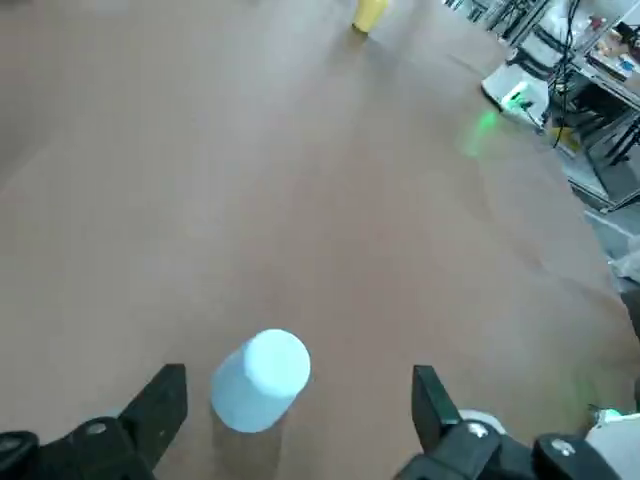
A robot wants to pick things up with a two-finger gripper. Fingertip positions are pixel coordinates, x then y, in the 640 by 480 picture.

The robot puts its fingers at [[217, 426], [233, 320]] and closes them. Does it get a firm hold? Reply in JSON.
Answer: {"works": false, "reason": "slips"}

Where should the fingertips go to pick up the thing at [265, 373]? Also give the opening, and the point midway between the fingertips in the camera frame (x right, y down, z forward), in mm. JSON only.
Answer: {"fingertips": [[227, 345], [298, 413]], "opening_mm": 83, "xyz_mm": [-50, 113, 328]}

